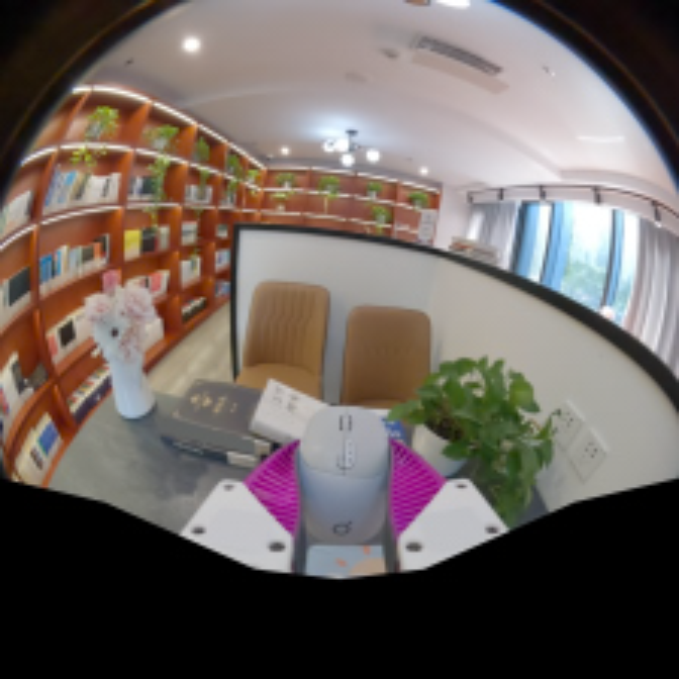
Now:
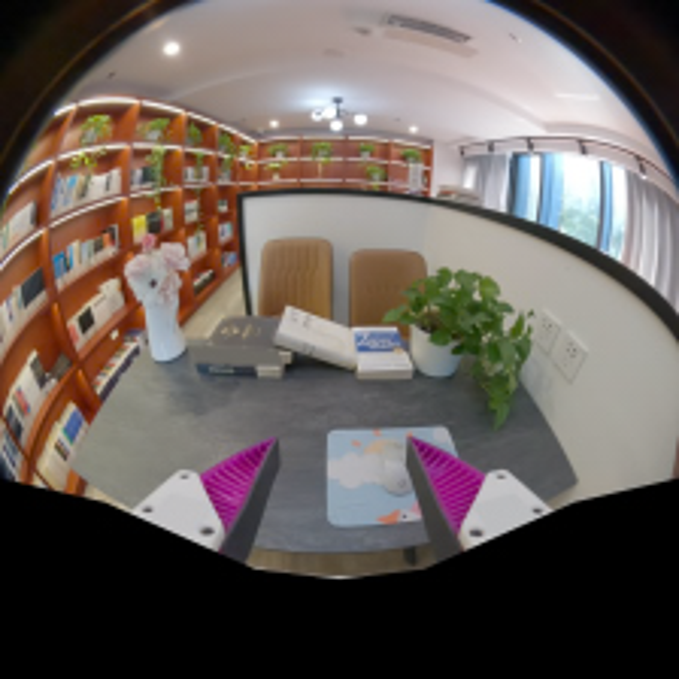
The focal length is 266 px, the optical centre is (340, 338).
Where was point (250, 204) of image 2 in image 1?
[246, 238]
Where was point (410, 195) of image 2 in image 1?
[419, 245]
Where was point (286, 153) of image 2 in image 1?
[293, 183]
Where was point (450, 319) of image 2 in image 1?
[471, 429]
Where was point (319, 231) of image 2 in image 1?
[318, 277]
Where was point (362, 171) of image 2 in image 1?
[367, 211]
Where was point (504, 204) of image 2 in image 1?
[509, 255]
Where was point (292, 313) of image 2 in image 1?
[276, 390]
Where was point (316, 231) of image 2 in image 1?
[314, 277]
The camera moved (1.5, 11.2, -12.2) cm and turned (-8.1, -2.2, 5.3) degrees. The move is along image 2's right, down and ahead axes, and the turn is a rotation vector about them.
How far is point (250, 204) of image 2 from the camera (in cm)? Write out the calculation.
Match in image 1: (246, 238)
Lens distortion: too large to triangulate
Estimated depth ≈ 137.3 cm
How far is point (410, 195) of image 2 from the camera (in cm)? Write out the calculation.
Match in image 1: (419, 245)
Lens distortion: too large to triangulate
Estimated depth ≈ 135.6 cm
